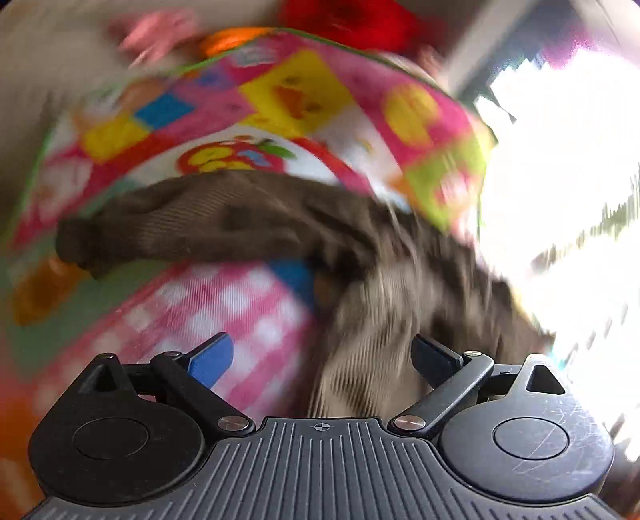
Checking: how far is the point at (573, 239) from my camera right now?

Approx. 1.40 m

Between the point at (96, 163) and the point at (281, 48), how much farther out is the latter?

Approx. 0.24 m

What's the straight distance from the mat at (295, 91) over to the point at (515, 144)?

Approx. 2.62 m

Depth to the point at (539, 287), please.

Approx. 1.78 m

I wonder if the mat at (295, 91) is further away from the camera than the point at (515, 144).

No

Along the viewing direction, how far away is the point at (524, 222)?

Approx. 2.14 m

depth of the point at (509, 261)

Approx. 1.63 m

